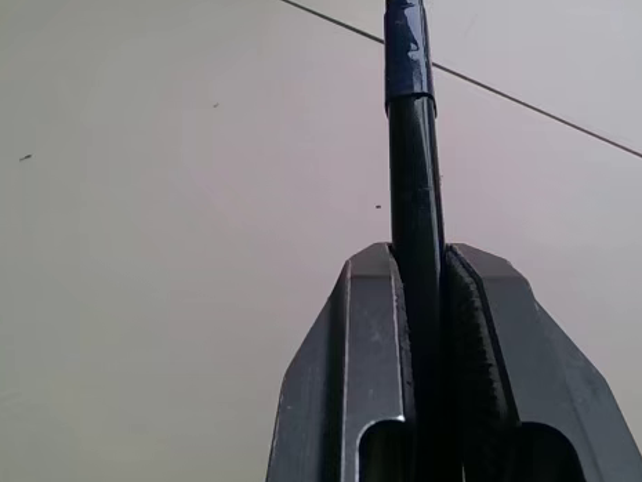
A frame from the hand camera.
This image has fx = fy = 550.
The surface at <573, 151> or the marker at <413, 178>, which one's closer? the marker at <413, 178>
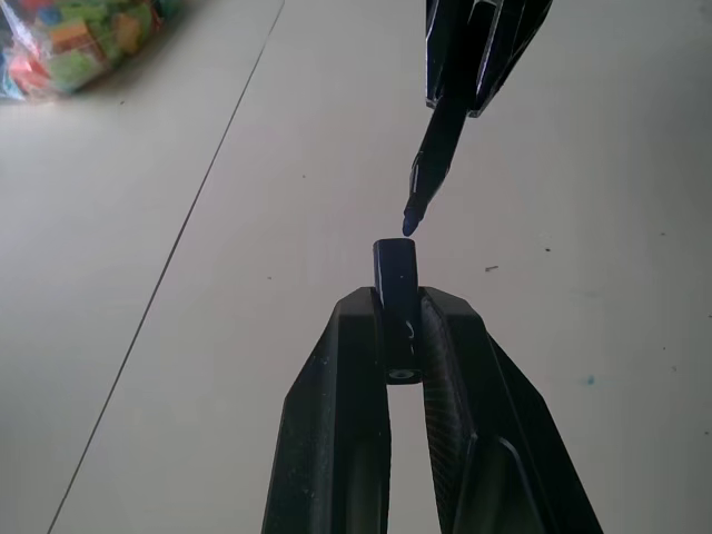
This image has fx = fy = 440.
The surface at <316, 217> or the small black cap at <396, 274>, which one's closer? the small black cap at <396, 274>
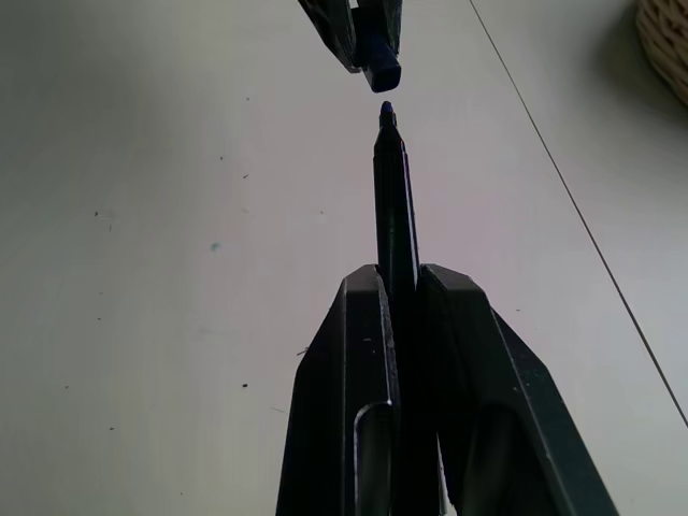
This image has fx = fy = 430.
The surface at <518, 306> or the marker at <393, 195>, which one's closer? the marker at <393, 195>
